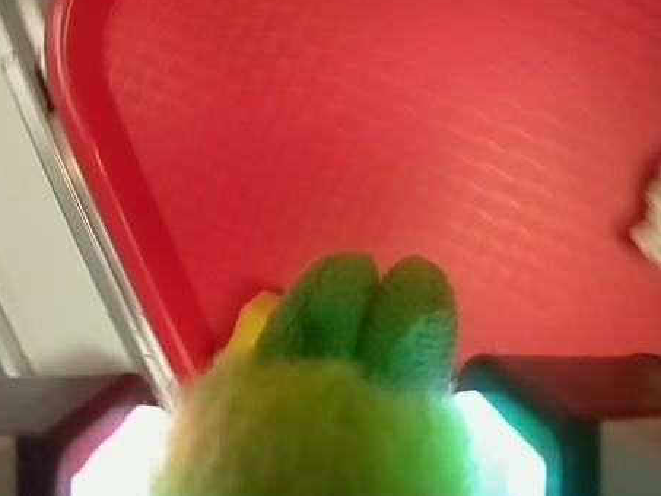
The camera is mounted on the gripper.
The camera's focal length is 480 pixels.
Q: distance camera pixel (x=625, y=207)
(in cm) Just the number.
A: 18.9
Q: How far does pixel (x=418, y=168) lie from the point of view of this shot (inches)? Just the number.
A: 7.6
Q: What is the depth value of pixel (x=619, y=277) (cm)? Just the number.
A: 19.5
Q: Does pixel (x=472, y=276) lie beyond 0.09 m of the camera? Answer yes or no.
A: Yes.
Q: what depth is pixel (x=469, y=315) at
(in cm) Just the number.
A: 20.4
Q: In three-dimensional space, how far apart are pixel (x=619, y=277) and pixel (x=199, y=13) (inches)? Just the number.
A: 7.9
